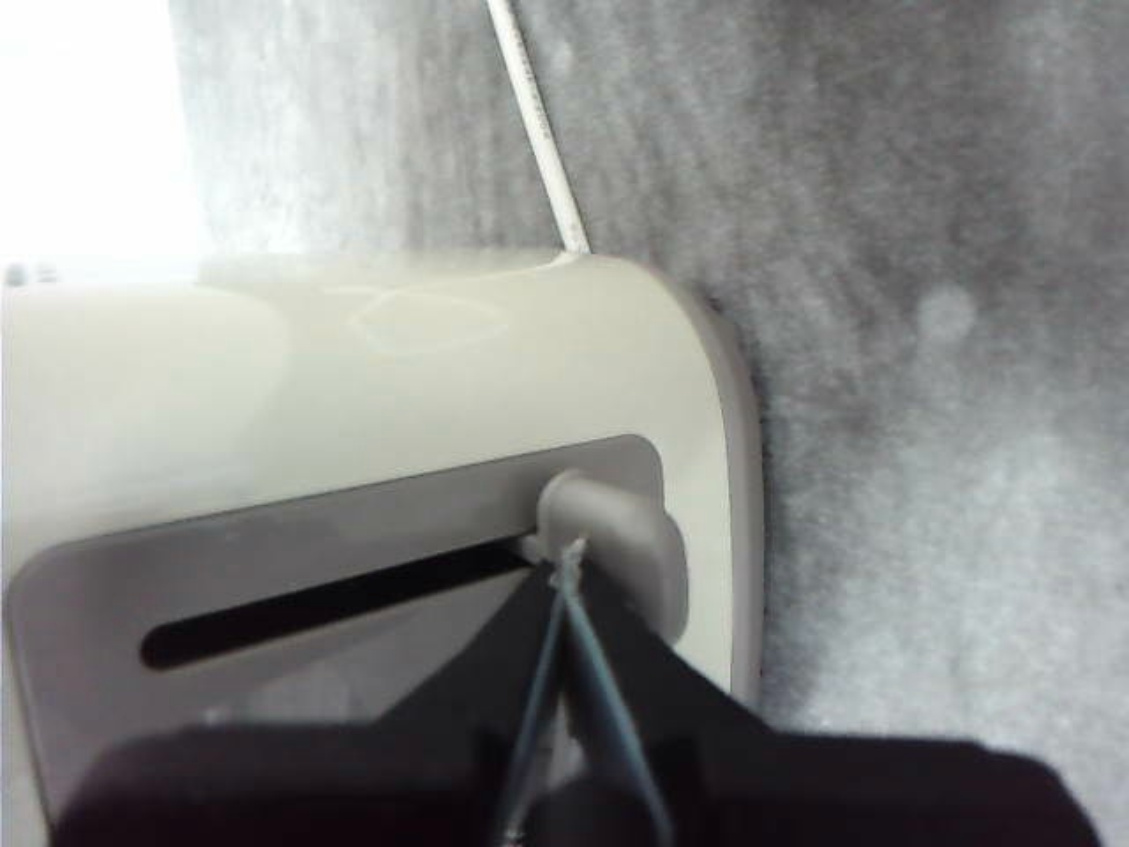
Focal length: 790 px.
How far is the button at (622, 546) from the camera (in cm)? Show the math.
Real size ≈ 3.1 cm
Endpoints: (540, 497), (687, 585)
Apparent size = sqrt((687 - 540)^2 + (585 - 497)^2) = 171 px
Depth = focal length * real size / apparent size = 790 * 3.1 / 171 = 14.3 cm
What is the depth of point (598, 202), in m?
0.21
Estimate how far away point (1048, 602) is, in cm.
13.6
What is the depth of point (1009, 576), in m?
0.14
